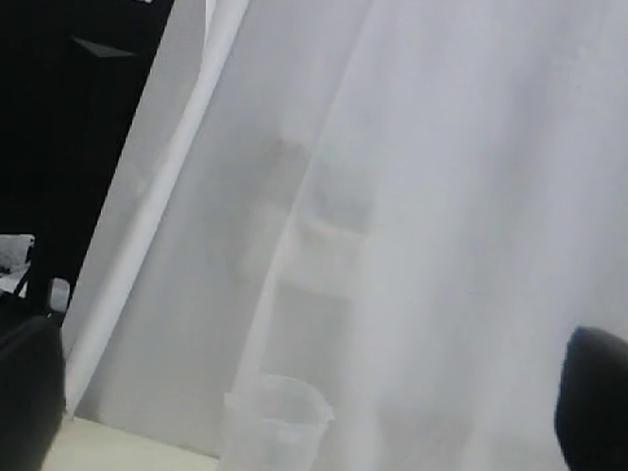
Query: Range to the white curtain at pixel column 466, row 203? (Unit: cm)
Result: 62.9
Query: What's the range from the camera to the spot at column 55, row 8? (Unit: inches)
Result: 30.5
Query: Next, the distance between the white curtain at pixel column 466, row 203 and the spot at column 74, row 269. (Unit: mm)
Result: 474
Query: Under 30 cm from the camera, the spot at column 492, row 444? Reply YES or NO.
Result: NO
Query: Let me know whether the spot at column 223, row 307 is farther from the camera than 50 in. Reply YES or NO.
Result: NO
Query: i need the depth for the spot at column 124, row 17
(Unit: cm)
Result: 77.0
